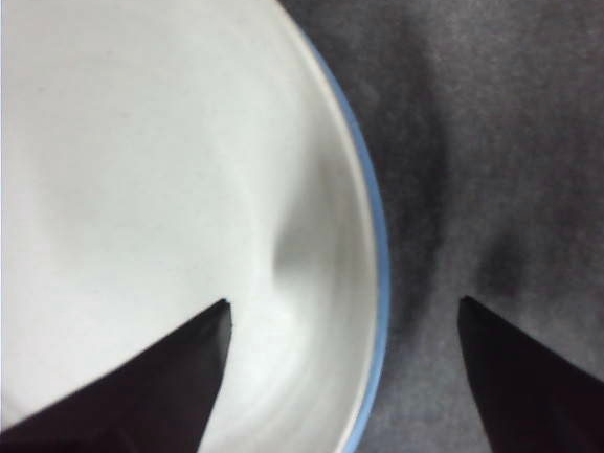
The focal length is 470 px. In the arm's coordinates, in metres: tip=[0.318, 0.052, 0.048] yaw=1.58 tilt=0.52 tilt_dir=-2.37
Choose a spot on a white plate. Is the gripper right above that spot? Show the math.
White plate: pixel (158, 160)
Spot straight below the gripper: (356, 308)
Error right in the image ~ -0.077 m
Error up in the image ~ 0.043 m
Image right, in the arm's axes = (cos(yaw), sin(yaw)) = (cos(1.58), sin(1.58)) = (-0.009, 1.000)
Image up, in the arm's axes = (-sin(yaw), cos(yaw)) = (-1.000, -0.009)
Move = error right * image right + error up * image up = -0.077 * (-0.009, 1.000) + 0.043 * (-1.000, -0.009) = (-0.042, -0.077) m
New position = tip + move = (0.318, 0.052) + (-0.042, -0.077) = (0.276, -0.025) m
Length of the move = sqrt((-0.042)**2 + (-0.077)**2) = 0.088 m
Lined up (within 0.02 m)? 0.088 >= 0.02, so no
